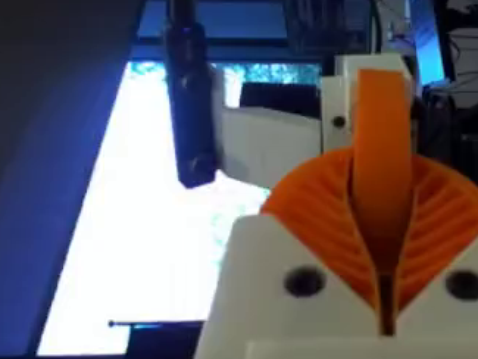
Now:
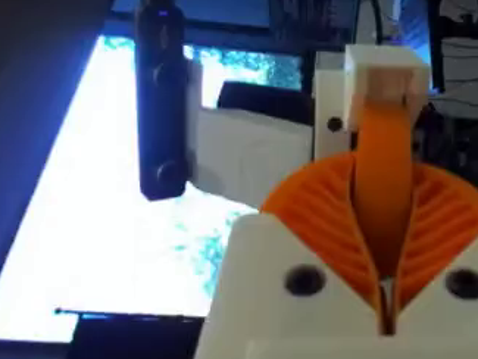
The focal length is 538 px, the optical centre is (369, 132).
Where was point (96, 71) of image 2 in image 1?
[127, 95]
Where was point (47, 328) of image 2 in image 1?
[102, 342]
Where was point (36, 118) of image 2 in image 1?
[75, 144]
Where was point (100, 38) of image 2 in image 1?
[129, 64]
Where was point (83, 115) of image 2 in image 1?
[118, 138]
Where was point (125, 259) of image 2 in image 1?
[169, 272]
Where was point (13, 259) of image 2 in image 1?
[65, 279]
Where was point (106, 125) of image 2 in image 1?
[141, 146]
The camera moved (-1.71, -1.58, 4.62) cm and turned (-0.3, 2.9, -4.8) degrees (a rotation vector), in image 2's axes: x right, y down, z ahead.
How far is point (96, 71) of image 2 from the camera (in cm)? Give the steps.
Same point in image 1: (127, 95)
Lens distortion: small
With the camera's turn undone = (127, 95) rotated by (0.3, -2.9, 4.8) degrees = (98, 69)
Parallax in x = 98 - 96 = 2 px, too small to triangulate
Depth by eye ≈ 289.5 cm
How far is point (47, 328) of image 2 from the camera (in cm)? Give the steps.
Same point in image 1: (102, 342)
Lens distortion: small
With the camera's turn undone = (102, 342) rotated by (0.3, -2.9, 4.8) degrees = (51, 320)
Parallax in y = 320 - 328 = -8 px, too small to triangulate
Depth by eye ≈ 221.3 cm
